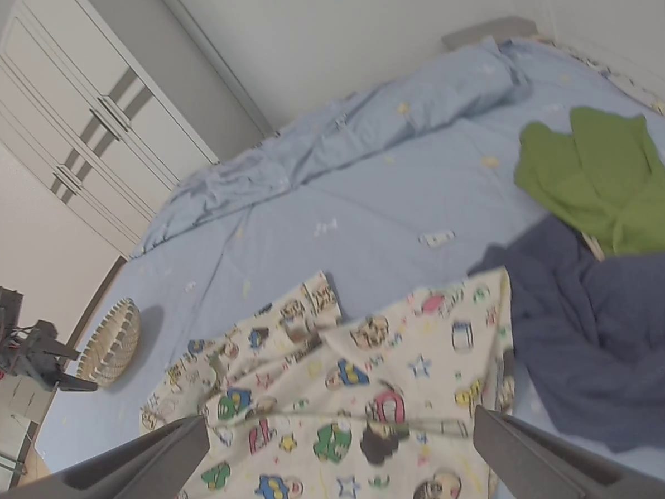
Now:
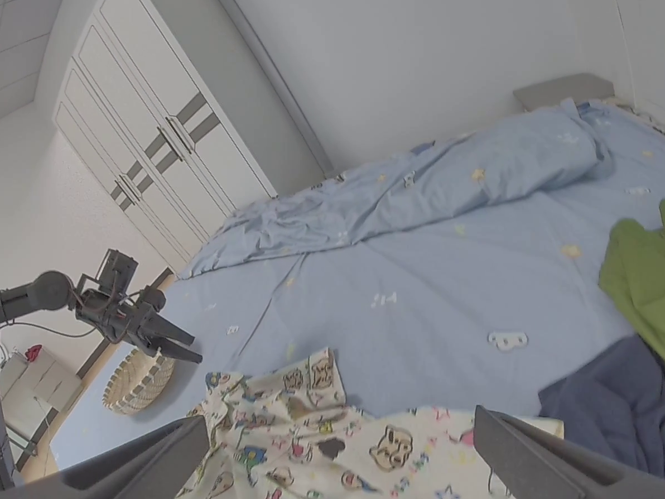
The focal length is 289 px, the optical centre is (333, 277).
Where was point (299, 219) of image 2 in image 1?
[241, 174]
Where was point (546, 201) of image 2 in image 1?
[467, 125]
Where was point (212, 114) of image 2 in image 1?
[145, 88]
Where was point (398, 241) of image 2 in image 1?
[335, 178]
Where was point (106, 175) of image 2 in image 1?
[43, 169]
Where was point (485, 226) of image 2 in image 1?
[412, 153]
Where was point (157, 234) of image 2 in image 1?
[102, 221]
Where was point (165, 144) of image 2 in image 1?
[100, 126]
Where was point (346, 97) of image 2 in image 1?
[278, 57]
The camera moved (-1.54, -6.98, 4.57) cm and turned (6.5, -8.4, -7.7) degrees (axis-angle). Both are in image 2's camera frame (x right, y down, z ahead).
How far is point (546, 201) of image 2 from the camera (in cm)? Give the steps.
Match in image 1: (467, 125)
Lens distortion: too large to triangulate
Depth by eye ≈ 48.4 cm
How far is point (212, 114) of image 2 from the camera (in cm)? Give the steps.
Match in image 1: (145, 88)
Lens distortion: too large to triangulate
Depth by eye ≈ 122.0 cm
